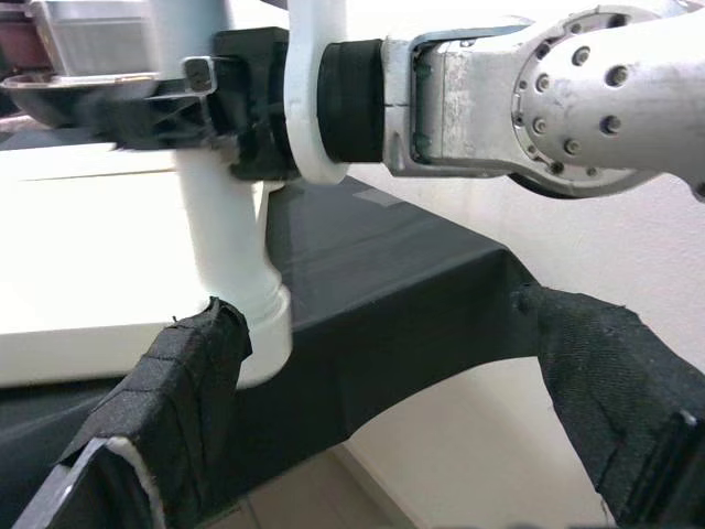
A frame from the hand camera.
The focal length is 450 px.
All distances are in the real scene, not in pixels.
d(point (546, 150), point (427, 172)) = 4.0 centimeters
sensor-to-point (649, 229) distance = 34.5 centimeters
point (427, 172) z distance from camera = 15.9 centimeters
farther from camera (point (220, 204) vs point (163, 508)) = point (220, 204)
camera depth of point (546, 150) = 13.6 centimeters
